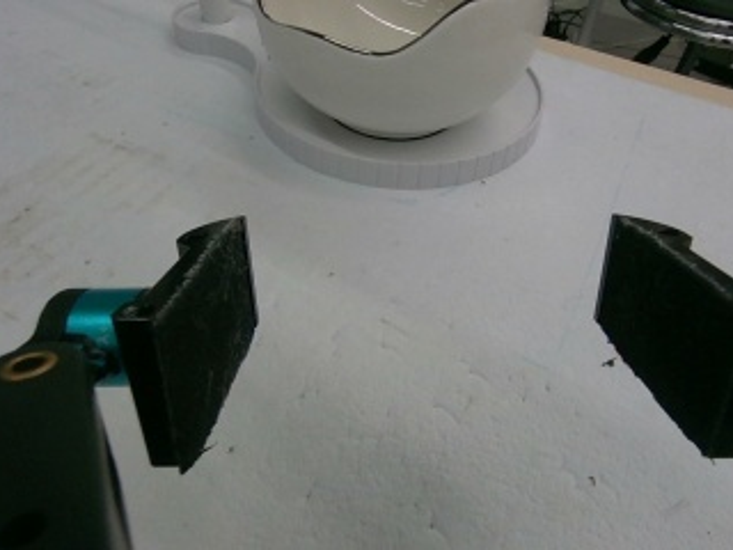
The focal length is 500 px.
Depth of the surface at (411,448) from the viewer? Looks like 16.0 cm.
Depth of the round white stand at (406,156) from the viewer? Looks like 24.1 cm.
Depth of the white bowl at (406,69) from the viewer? Looks like 19.4 cm.
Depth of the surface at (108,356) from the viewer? Looks like 8.0 cm.
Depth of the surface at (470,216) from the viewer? Looks like 23.3 cm.
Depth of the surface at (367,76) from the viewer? Looks like 19.9 cm.
